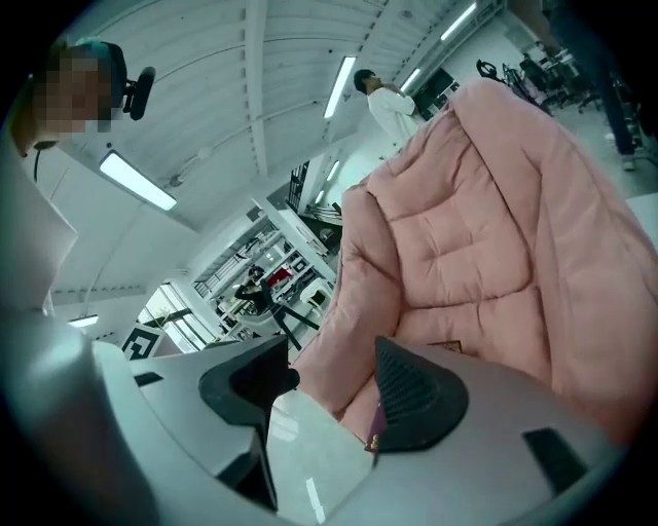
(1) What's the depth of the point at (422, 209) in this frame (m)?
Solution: 0.405 meters
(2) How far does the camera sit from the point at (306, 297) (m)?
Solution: 2.064 meters
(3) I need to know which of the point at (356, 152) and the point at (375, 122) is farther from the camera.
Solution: The point at (356, 152)
